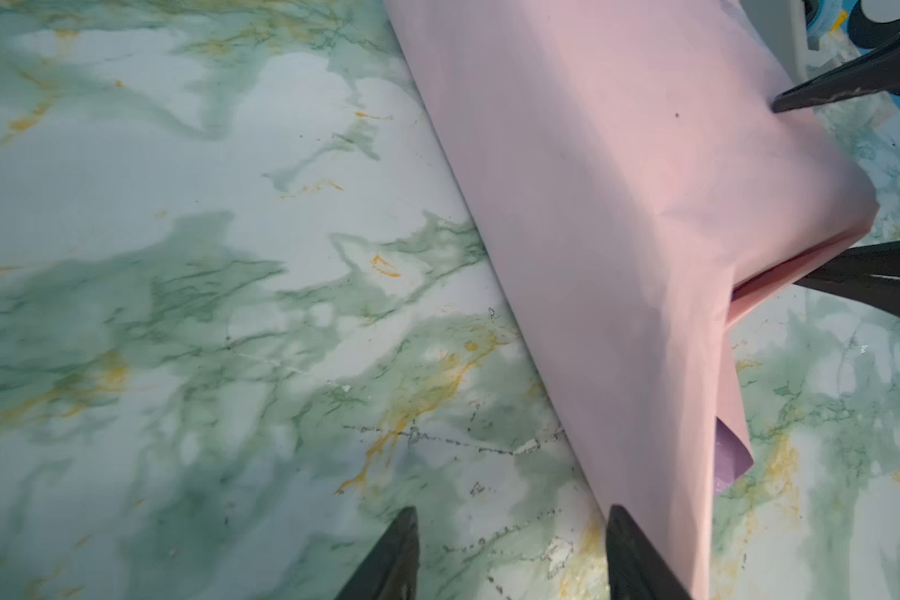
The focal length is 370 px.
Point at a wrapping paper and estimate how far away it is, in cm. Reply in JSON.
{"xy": [656, 200], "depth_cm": 10.4}
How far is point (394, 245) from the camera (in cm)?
15.4
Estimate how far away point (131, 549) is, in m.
0.099
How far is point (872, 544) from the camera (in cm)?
19.4
